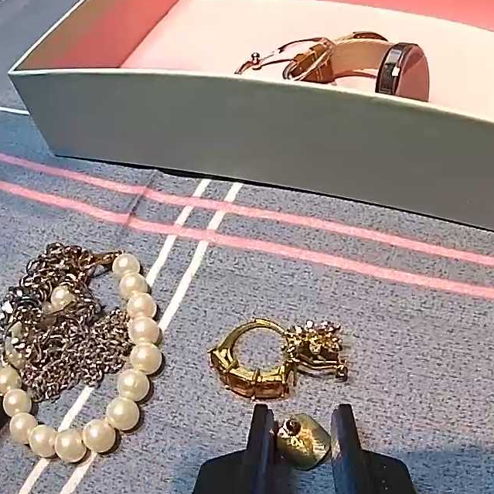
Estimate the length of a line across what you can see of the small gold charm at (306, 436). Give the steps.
True size ≈ 1.3 cm
Endpoints: (286, 459), (319, 423)
Size in the image = sqrt((319 - 286)^2 + (459 - 423)^2) = 49 px
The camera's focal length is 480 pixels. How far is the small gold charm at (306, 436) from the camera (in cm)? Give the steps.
Depth = focal length * true size / size in the image = 480 * 1.3 / 49 = 12.7 cm
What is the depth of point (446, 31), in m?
0.219
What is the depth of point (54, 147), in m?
0.181
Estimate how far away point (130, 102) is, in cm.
14.9
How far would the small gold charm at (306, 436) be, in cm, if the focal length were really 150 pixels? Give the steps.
Depth = focal length * true size / size in the image = 150 * 1.3 / 49 = 4.0 cm
